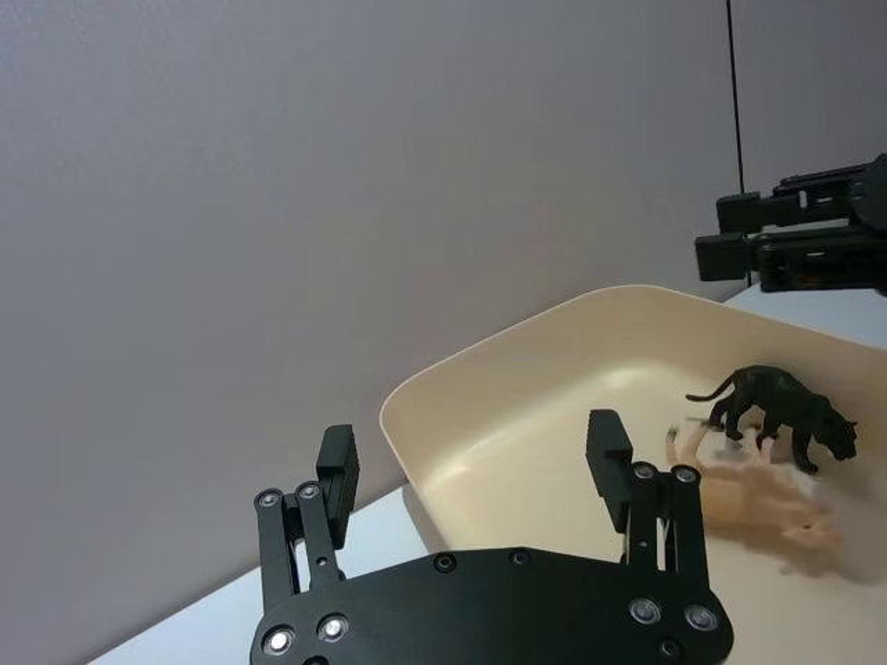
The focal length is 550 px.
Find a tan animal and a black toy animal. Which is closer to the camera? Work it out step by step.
Tan animal: at (756, 495), depth ≈ 29.4 cm
Black toy animal: at (790, 405), depth ≈ 32.9 cm
Depths: 29.4 < 32.9
Closer to the camera: tan animal
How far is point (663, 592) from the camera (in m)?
0.111
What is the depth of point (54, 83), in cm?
27.3
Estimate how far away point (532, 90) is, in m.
0.393
